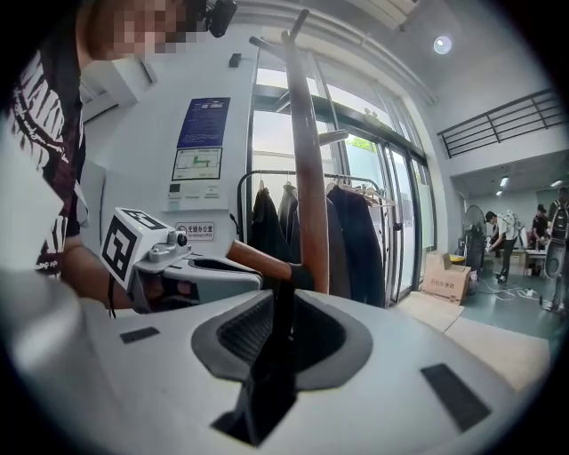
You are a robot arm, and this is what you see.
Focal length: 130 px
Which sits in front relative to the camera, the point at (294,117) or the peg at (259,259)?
the peg at (259,259)
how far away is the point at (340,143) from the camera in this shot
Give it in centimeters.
approximately 125.2 cm
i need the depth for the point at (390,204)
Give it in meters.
approximately 0.713 m
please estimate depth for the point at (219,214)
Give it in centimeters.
approximately 70.7 cm
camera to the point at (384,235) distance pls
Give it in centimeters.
approximately 90.8 cm
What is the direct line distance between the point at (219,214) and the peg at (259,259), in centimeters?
approximately 68.2 cm
